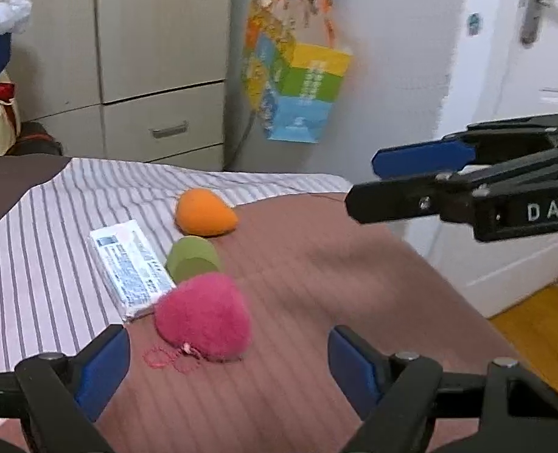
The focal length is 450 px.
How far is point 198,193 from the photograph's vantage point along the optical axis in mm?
377

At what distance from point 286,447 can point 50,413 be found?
20.1 centimetres

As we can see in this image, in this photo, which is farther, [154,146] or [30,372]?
[154,146]

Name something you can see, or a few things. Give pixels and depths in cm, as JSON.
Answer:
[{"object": "bed", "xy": [280, 266], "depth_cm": 37.2}]

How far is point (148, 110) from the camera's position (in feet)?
3.48

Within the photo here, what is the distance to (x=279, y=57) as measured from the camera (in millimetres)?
759

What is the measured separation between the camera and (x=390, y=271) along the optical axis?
39.2 centimetres

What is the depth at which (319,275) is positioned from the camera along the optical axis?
0.37m

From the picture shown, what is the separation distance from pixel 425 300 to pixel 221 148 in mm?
999

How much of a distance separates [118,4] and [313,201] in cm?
71.7

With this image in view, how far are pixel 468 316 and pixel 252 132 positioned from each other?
0.91 m

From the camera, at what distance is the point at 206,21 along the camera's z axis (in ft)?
3.36

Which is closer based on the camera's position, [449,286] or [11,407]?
[11,407]

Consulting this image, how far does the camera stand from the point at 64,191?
408 millimetres

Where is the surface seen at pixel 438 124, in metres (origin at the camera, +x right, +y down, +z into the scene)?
(0.248, -0.154, 0.659)

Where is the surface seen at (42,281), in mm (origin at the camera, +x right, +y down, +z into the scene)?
(-178, 42, 310)

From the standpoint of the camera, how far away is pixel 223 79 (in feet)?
3.78

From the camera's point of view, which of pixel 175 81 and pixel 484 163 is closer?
pixel 484 163
